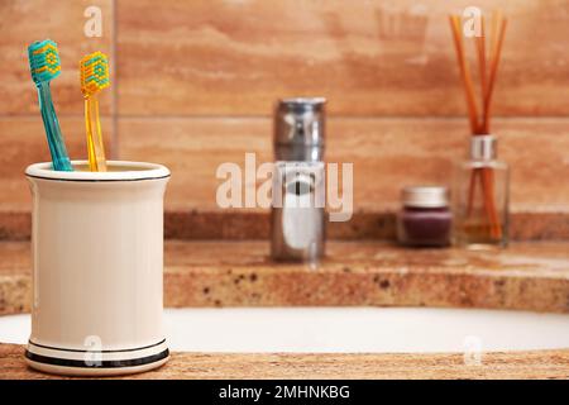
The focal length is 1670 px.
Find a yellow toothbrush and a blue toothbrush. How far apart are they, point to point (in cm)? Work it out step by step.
Yellow toothbrush: at (91, 105), depth ~ 98.9 cm
Blue toothbrush: at (42, 80), depth ~ 96.3 cm
Offset across the image ~ 2.9 cm
Depth offset = 98.9 - 96.3 = 2.6 cm
Total distance = sqrt(offset across the image**2 + depth offset**2) = sqrt(2.9**2 + 2.6**2) = 3.9 cm
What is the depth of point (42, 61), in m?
0.956
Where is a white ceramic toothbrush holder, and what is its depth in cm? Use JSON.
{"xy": [96, 270], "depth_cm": 94.5}
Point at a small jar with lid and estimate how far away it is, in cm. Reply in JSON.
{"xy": [425, 217], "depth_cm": 145.1}
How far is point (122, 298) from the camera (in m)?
0.952
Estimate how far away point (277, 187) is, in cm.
137.0
